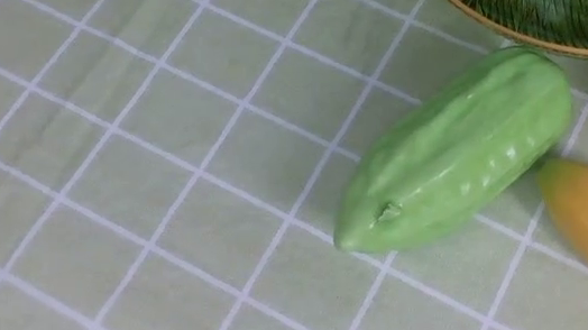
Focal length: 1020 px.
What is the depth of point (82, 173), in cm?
46.8
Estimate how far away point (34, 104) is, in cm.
48.8
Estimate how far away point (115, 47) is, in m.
0.504
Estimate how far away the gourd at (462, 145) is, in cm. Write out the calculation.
Physical size ~ 12.0 cm
Edges: (340, 248), (558, 66)
Apparent size = sqrt((558 - 340)**2 + (248 - 66)**2) = 284 px
Depth = focal length * physical size / apparent size = 1020 * 12.0 / 284 = 43.1 cm
